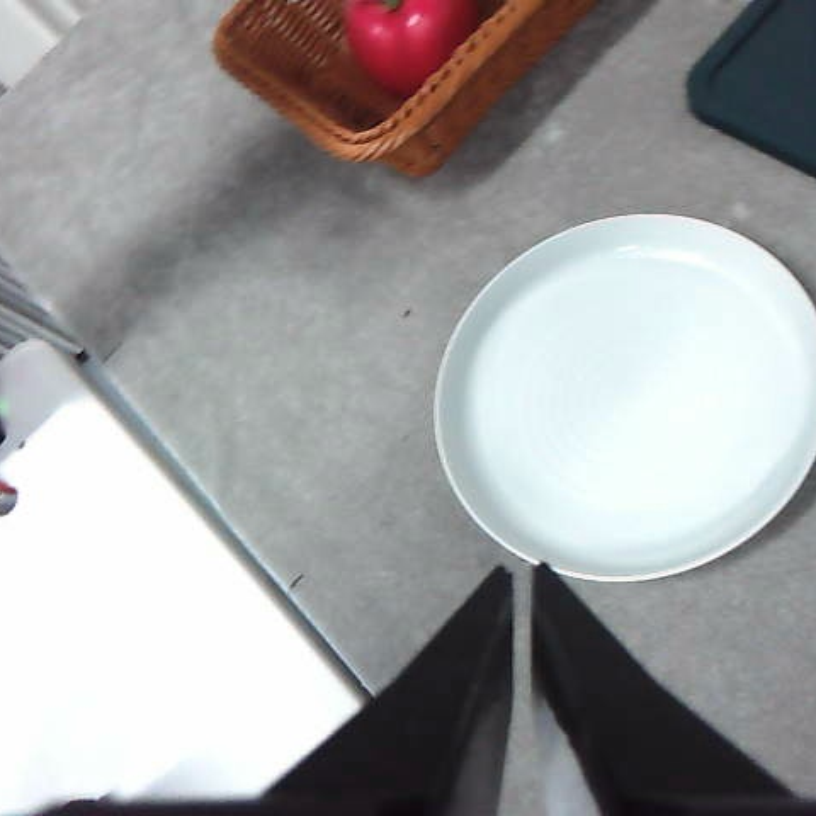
### Does moving the pale round plate near column 631, row 412 to the image centre require decreasing its x-coordinate?
Yes

### Holding the tomato near column 400, row 41 still, which way must the gripper be shifted, left or right as the camera sees it, to end up at the tomato near column 400, row 41?
Left

